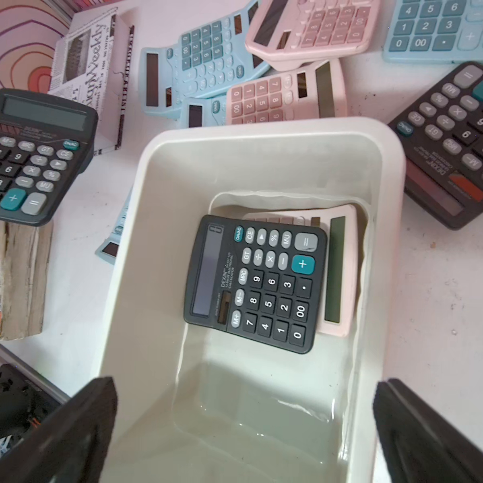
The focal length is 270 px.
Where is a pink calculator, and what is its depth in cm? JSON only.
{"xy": [299, 32], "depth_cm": 32.7}
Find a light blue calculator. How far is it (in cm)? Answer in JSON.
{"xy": [208, 62], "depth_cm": 39.7}
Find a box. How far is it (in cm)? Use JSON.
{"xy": [235, 409], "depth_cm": 31.8}
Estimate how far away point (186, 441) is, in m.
0.288
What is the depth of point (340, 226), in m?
0.273
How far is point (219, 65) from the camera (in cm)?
39.0
